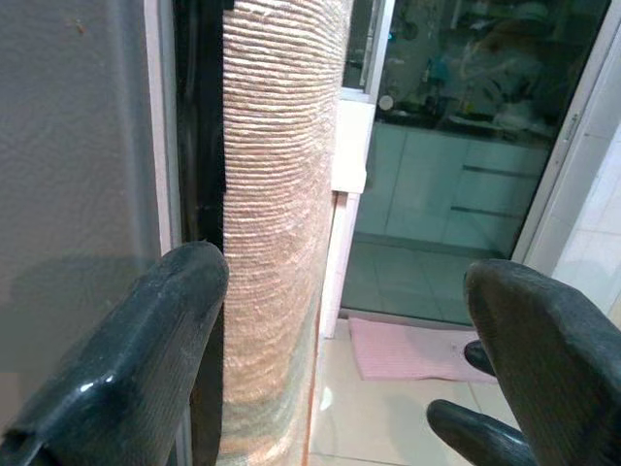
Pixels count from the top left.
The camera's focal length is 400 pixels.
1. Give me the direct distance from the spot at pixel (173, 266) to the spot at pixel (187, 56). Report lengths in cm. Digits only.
5.0
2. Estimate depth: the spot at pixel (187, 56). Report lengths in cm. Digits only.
9.3
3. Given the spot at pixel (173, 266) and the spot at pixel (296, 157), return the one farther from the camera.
spot at pixel (296, 157)
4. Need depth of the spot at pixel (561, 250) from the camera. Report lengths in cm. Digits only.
116.8
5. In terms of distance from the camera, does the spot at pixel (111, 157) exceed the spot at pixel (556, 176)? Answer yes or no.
no
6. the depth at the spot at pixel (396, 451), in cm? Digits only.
103.1
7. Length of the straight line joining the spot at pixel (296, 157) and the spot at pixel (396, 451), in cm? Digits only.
111.4
